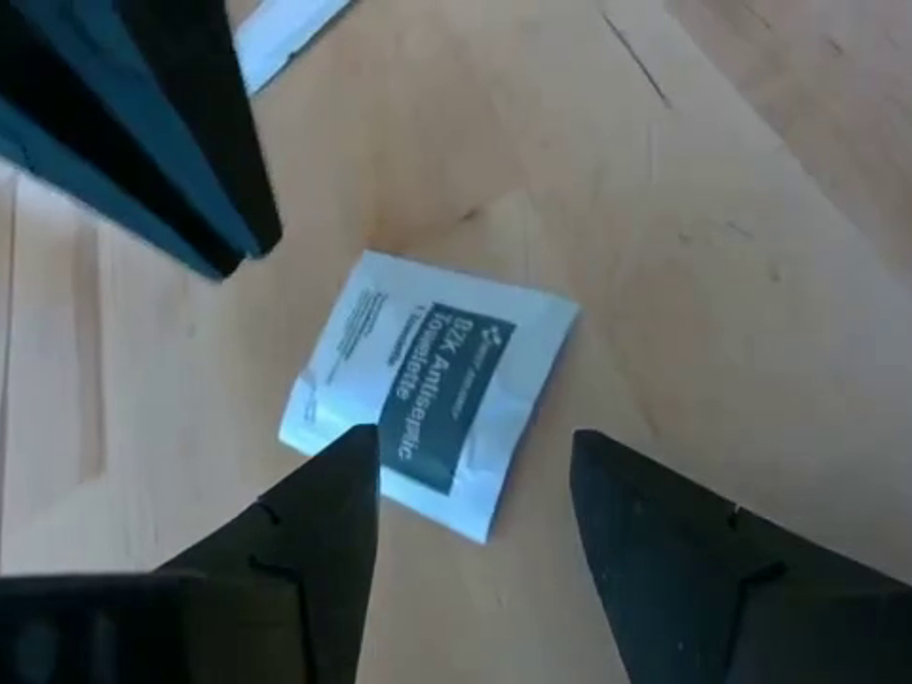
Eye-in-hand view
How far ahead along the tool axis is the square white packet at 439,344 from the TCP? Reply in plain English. Moving straight along its axis, the tool tip reaches the level of the square white packet at 439,344 after 1.0 in.
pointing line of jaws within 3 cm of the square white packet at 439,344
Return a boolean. True
